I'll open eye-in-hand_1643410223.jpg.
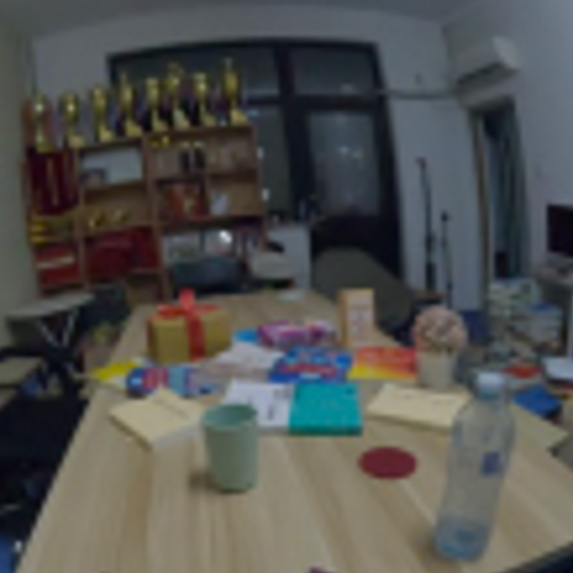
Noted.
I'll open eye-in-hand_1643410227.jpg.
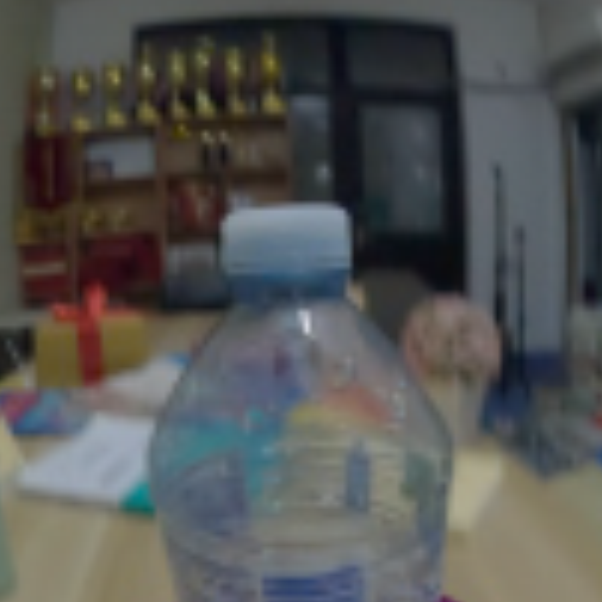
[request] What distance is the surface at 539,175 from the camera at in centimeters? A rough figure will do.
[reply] 379 cm
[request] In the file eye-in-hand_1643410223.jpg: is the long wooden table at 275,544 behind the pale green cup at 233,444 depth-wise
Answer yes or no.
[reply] No
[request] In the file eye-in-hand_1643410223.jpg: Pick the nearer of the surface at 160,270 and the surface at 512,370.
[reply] The surface at 512,370
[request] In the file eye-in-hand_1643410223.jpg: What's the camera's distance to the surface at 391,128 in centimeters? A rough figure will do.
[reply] 404 cm
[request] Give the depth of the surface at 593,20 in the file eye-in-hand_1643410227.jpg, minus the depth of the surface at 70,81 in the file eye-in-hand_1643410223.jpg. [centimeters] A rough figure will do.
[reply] -84 cm
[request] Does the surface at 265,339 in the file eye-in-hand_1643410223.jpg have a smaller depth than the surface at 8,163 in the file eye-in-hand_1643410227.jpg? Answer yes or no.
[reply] Yes
